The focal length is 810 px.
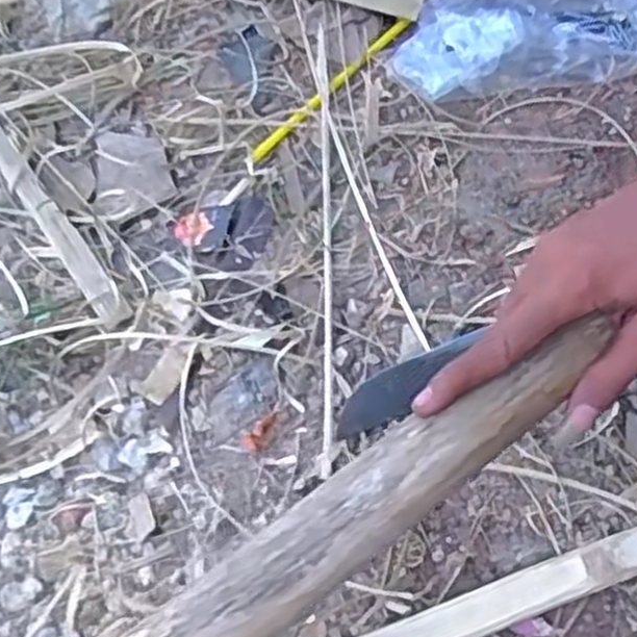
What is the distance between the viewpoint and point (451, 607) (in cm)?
42.3

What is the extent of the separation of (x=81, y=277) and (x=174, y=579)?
197mm

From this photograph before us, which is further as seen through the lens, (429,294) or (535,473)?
(429,294)

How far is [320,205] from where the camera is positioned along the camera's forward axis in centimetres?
55.7

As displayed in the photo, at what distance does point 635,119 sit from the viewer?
0.55 metres

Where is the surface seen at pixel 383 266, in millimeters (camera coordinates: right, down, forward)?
(44, -33, 516)

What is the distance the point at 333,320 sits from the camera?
50.7 cm

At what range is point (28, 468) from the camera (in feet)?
1.63

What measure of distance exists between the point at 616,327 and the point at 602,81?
27.3 cm

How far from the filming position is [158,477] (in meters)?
0.48

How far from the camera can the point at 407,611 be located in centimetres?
42.9

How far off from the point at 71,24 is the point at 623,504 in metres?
0.52

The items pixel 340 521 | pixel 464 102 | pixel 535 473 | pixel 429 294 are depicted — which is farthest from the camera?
pixel 464 102

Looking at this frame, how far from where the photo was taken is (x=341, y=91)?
59.5 cm

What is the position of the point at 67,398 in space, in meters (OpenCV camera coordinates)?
(-0.145, 0.046, 0.507)

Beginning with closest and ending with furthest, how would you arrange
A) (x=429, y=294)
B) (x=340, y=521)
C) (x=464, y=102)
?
(x=340, y=521)
(x=429, y=294)
(x=464, y=102)

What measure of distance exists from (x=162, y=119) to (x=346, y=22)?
0.16 metres

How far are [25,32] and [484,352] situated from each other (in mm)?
478

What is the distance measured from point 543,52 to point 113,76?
0.32m

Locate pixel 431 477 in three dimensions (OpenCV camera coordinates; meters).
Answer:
(0.051, 0.069, 0.356)

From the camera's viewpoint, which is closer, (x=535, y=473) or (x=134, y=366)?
(x=535, y=473)

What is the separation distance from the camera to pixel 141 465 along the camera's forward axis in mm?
485
